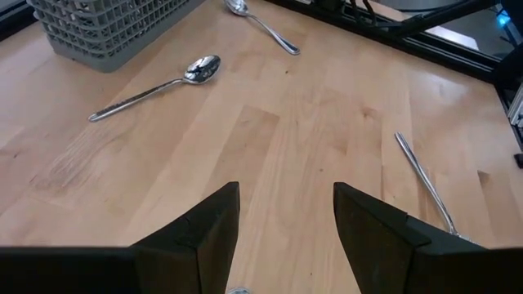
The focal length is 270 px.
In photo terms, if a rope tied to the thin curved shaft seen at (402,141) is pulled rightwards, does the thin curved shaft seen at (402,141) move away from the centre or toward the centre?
away from the centre

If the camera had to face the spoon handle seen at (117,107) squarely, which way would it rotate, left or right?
left

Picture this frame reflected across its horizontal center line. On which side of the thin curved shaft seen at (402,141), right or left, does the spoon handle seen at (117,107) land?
left

